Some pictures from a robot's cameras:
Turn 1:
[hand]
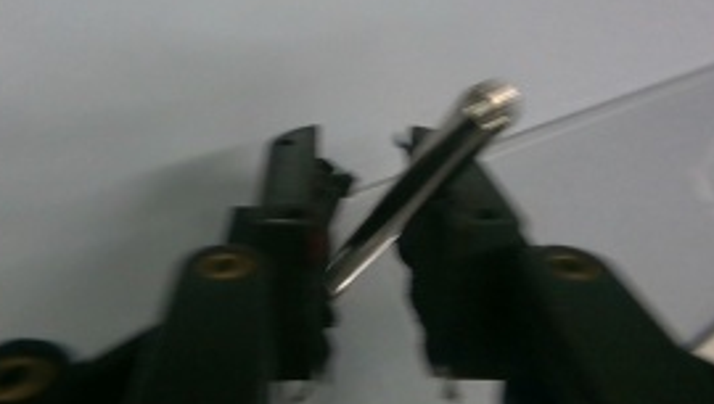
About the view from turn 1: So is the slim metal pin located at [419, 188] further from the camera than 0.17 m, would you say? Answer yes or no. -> no
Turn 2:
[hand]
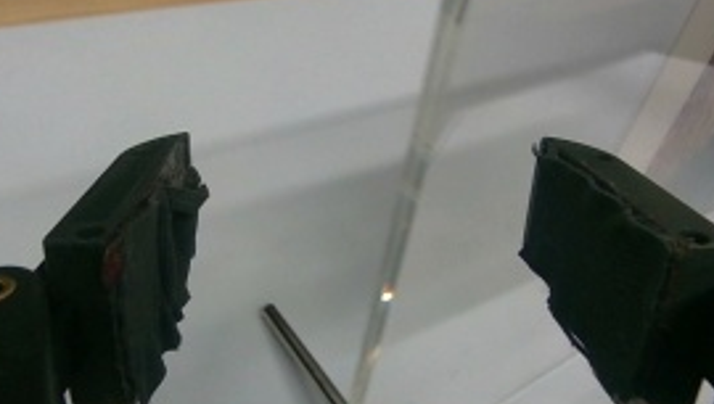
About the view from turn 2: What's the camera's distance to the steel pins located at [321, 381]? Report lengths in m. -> The depth is 0.206 m.
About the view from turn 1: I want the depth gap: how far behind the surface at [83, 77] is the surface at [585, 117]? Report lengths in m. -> That's about 0.046 m.
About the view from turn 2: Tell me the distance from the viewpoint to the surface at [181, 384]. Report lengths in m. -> It's roughly 0.194 m from the lens.
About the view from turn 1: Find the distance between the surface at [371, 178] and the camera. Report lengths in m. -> Looks like 0.128 m.
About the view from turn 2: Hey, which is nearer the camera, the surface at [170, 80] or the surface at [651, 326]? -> Looks like the surface at [651, 326].
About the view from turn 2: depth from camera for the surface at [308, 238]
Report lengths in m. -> Close to 0.248 m.
